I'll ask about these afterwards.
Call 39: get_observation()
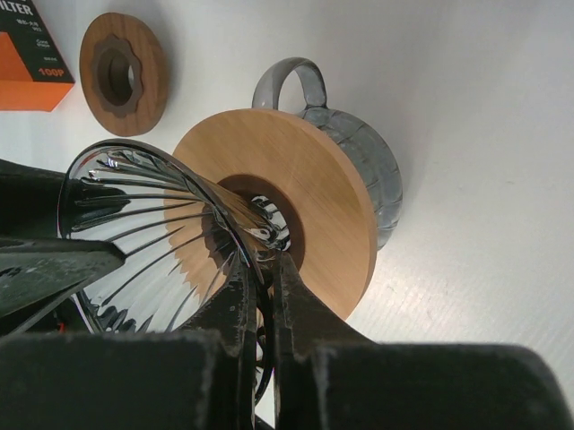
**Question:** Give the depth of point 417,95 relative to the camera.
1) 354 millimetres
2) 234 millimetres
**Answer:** 2) 234 millimetres

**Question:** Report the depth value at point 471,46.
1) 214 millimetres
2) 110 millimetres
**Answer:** 1) 214 millimetres

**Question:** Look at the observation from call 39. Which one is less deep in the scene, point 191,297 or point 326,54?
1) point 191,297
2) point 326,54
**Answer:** 1) point 191,297

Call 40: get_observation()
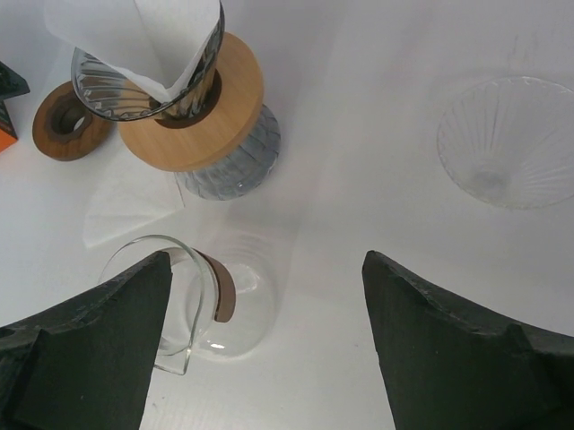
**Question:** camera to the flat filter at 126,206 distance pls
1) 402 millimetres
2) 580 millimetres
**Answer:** 1) 402 millimetres

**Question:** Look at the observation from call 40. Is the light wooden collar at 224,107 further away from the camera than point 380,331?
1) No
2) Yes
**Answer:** 2) Yes

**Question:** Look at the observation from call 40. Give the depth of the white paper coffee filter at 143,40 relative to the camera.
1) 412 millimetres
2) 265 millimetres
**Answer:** 2) 265 millimetres

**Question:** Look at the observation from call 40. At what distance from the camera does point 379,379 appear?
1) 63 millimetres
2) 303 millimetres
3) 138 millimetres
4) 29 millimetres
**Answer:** 2) 303 millimetres

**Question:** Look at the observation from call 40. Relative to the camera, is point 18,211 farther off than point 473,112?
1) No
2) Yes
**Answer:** 2) Yes

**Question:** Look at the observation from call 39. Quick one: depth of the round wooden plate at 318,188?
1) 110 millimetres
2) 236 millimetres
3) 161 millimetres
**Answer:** 3) 161 millimetres

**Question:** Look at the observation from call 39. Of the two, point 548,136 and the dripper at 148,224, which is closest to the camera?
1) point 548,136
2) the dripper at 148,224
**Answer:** 2) the dripper at 148,224

